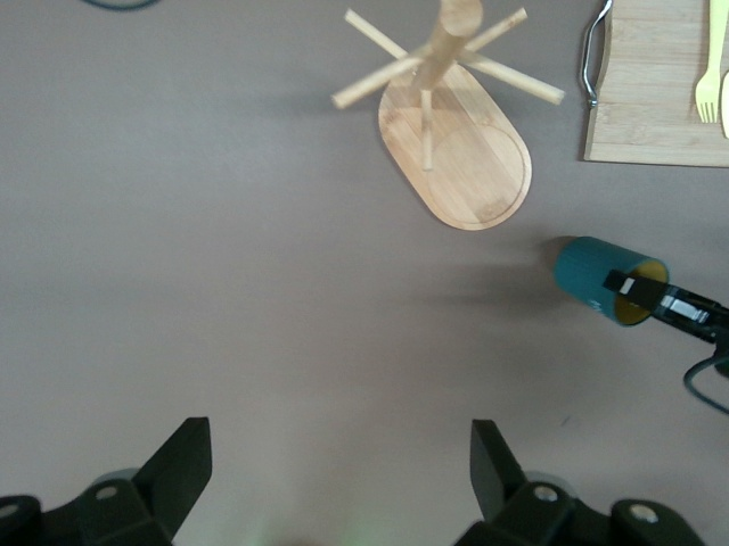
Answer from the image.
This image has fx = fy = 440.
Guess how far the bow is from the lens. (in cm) I can't see the bow here.
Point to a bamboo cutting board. (650, 80)
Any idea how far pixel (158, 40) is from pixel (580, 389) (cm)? Looks like 71.0 cm.
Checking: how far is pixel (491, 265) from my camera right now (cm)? About 57.8 cm from the camera.
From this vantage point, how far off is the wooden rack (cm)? Its depth is about 53.8 cm.
